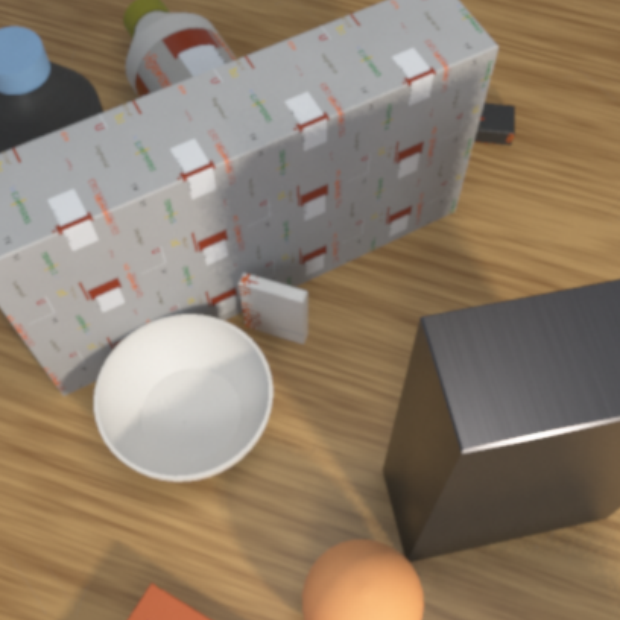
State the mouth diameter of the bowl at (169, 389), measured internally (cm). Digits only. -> 8.7
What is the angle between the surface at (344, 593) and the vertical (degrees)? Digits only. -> 70
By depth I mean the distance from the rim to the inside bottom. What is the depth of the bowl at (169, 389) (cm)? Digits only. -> 2.8
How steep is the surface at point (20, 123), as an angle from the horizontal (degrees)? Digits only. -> 55
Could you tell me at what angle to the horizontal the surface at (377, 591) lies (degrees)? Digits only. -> 10
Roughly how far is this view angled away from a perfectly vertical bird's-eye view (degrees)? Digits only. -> 28
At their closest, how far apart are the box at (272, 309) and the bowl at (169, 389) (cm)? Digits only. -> 1.7
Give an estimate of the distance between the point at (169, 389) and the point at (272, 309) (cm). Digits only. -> 7.2
